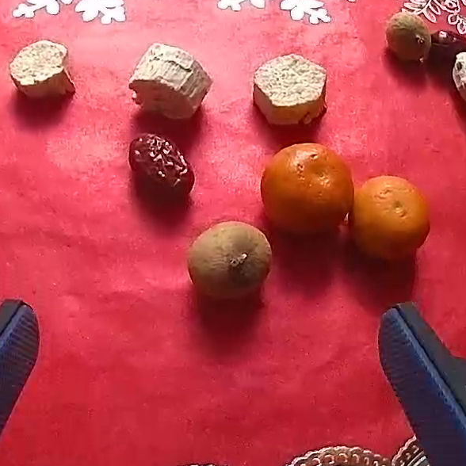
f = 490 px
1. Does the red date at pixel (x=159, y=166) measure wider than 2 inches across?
No.
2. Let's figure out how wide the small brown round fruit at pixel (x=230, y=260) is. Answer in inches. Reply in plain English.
Measured across, the small brown round fruit at pixel (x=230, y=260) comes to 1.1 inches.
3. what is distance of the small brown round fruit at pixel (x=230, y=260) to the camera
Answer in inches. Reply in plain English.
Along the camera's viewing axis, the small brown round fruit at pixel (x=230, y=260) is 5.9 inches out.
